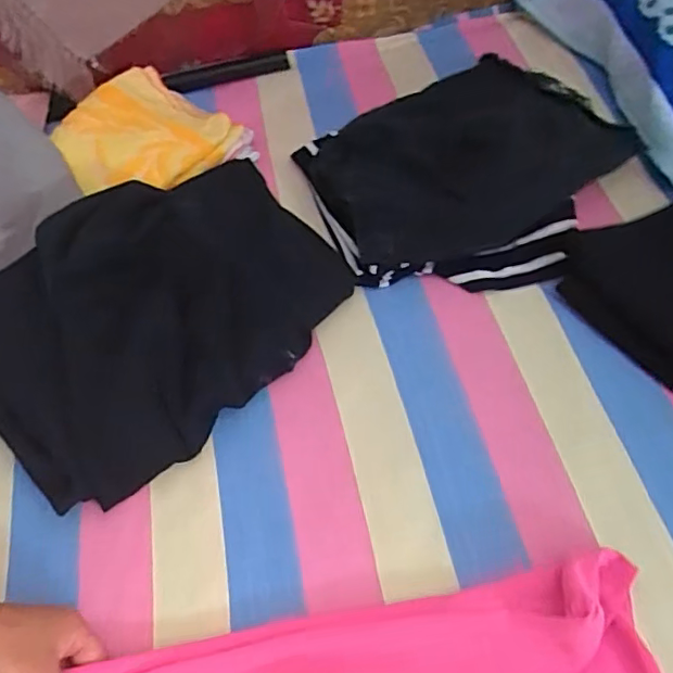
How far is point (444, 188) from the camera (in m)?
0.607
